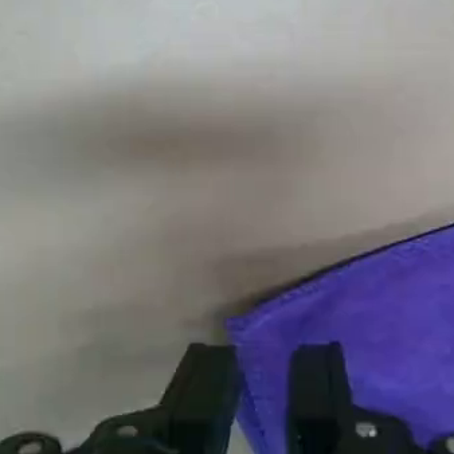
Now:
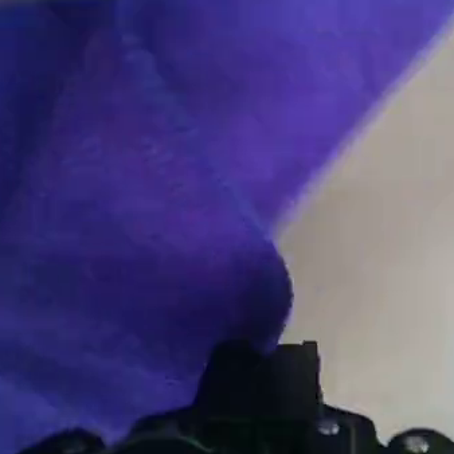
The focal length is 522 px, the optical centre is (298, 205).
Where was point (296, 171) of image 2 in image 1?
out of view
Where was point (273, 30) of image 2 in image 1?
out of view
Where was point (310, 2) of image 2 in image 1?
out of view
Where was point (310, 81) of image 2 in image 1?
out of view
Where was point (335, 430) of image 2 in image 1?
on the gripper
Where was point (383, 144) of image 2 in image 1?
out of view
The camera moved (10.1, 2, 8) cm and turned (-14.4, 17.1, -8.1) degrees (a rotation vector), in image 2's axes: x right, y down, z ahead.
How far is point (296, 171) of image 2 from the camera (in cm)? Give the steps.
Match in image 1: out of view, so can't triangulate
Depth ≈ 20.7 cm
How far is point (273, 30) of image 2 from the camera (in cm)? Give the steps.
Match in image 1: out of view, so can't triangulate
Depth ≈ 17.6 cm
